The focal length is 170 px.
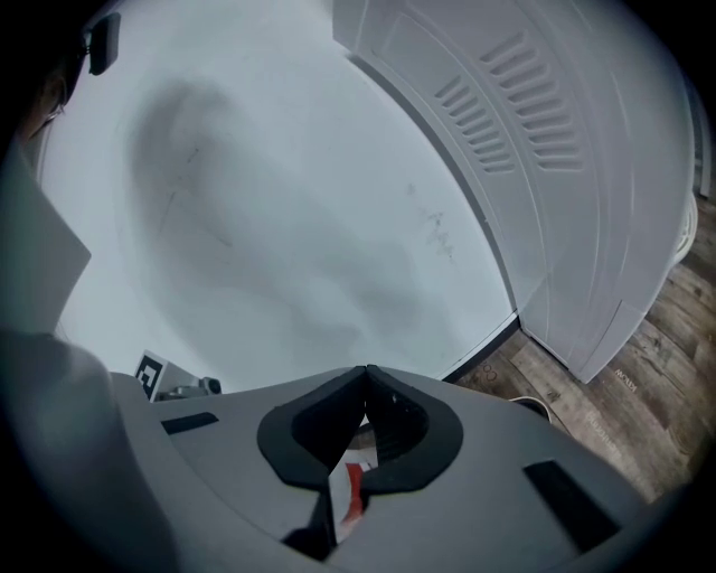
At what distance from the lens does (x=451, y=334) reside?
1.229ft

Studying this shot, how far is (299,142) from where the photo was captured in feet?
0.611

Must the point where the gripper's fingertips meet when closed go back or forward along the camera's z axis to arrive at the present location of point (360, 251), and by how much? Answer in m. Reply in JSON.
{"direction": "forward", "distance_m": 0.155}

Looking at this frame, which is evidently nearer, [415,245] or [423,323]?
[415,245]

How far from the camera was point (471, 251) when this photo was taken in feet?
0.946

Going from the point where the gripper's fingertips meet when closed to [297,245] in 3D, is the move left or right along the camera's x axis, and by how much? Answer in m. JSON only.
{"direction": "left", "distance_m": 0.089}

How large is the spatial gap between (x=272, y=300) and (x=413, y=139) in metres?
0.343

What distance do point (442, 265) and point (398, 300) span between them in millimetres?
104

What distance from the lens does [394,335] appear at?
13.49 inches

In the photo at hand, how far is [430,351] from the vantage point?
388mm

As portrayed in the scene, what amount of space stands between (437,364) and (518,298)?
26.7cm

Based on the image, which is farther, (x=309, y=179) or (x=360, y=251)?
(x=360, y=251)

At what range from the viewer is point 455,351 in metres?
0.411

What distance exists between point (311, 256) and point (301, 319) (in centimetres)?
11.8

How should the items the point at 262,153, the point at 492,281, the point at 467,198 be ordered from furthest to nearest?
the point at 492,281 > the point at 467,198 > the point at 262,153

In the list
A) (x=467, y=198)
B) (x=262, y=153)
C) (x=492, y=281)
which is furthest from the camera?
(x=492, y=281)

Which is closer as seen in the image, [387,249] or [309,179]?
[309,179]

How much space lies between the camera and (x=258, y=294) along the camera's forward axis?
0.262 m

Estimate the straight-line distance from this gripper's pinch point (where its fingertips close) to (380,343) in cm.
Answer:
25.4

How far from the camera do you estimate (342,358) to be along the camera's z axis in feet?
1.139

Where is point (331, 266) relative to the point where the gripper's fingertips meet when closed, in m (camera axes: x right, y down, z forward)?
(-0.039, -0.080, 0.157)

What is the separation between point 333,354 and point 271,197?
0.308 metres

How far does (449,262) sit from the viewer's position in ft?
0.960

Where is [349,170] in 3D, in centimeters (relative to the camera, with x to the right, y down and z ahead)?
(-1.6, -16.0, 21.2)

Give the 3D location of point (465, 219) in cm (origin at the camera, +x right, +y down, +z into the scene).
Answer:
(18.6, -11.4, 26.3)

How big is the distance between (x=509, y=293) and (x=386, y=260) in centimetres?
33.9

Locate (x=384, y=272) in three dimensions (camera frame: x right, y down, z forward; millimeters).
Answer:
(39, -19, 282)
